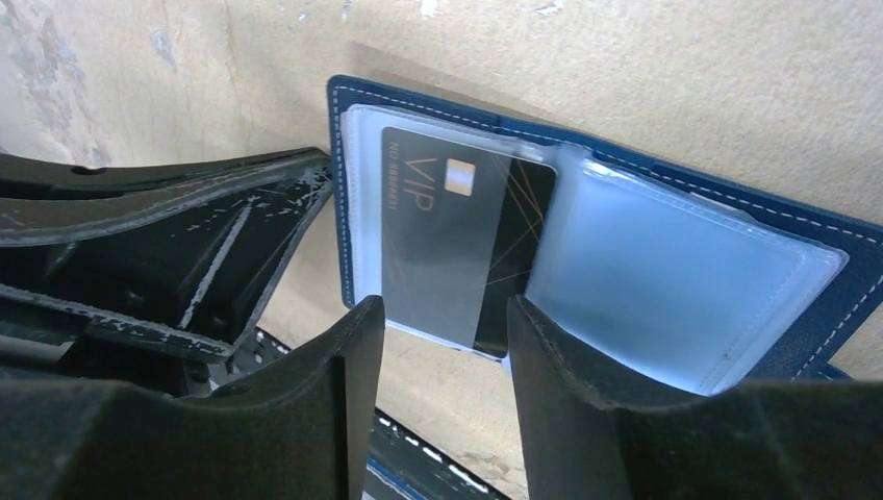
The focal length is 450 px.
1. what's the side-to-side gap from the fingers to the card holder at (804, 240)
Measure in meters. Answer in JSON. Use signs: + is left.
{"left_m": -0.080}
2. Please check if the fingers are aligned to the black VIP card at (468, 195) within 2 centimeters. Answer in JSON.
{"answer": false}
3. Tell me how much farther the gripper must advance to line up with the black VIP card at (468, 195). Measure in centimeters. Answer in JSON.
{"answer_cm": 1.9}
